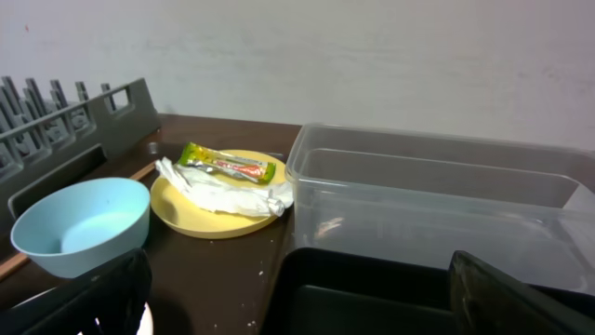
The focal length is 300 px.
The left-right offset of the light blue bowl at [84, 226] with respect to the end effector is 9.6 in left.
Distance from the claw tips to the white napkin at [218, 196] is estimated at 11.2 in.
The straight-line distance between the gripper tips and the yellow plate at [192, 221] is 11.5 in.
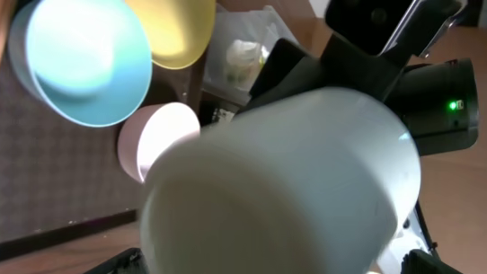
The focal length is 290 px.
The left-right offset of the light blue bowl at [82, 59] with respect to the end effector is 7.4 in left.
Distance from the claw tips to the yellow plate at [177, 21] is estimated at 15.5 in.
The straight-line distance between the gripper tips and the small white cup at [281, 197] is 1.9 in.
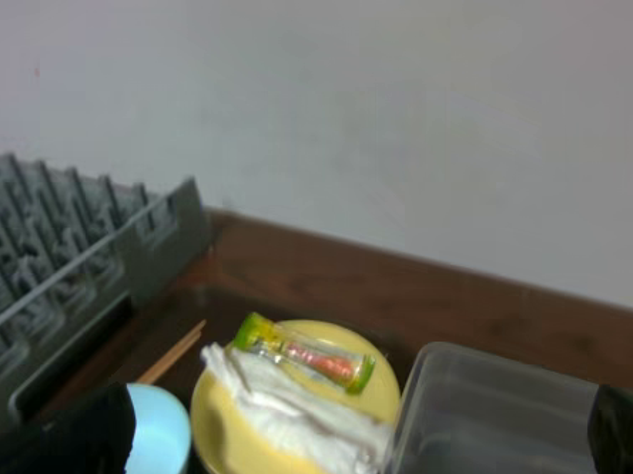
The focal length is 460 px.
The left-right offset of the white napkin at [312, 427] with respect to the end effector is 1.4 in left.
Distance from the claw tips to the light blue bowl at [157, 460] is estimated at 14.1 in.
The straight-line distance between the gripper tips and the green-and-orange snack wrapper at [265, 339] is 14.8 in.
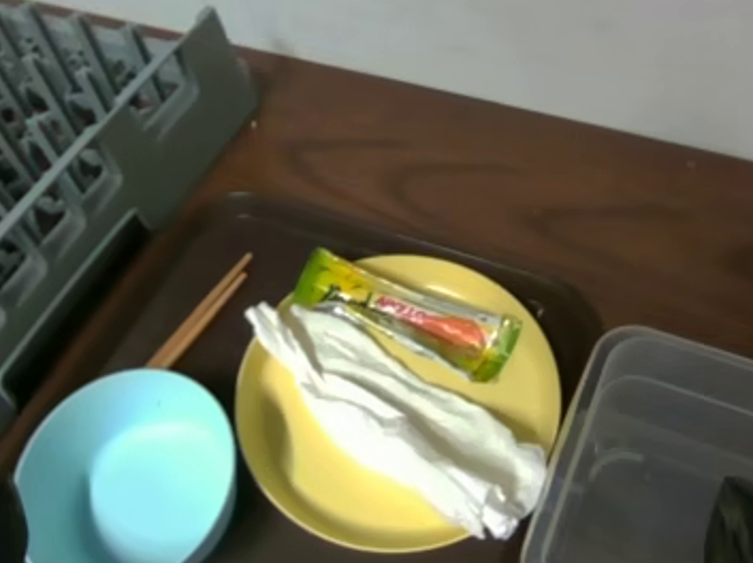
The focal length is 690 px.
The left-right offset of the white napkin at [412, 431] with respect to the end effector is 1.1 in right.
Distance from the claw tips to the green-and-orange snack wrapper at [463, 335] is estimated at 13.1 in.
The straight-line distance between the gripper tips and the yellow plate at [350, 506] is 11.7 in.
